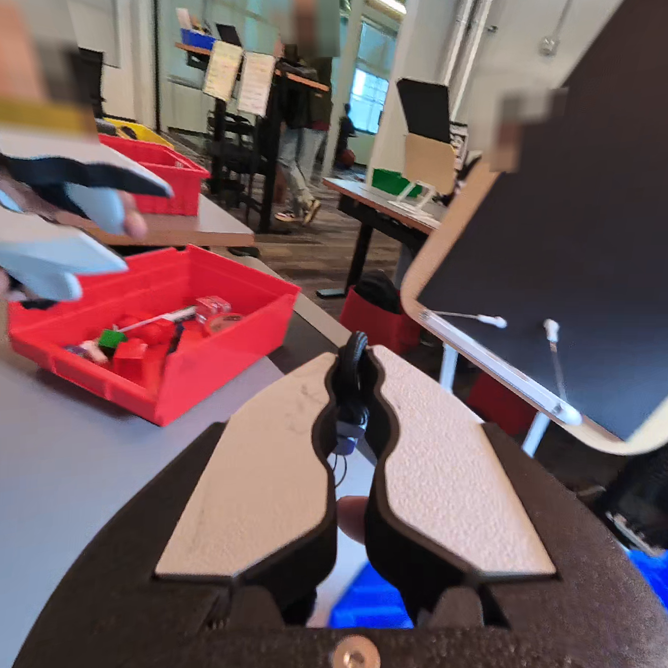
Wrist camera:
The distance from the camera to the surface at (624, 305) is 36 cm.
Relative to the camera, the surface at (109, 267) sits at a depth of 21 cm.
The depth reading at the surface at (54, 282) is 23 cm.
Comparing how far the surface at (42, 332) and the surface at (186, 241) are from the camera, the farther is the surface at (186, 241).
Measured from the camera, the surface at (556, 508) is 7 cm away.
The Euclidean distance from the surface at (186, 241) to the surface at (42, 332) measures 46 cm.
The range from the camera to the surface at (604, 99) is 43 cm.
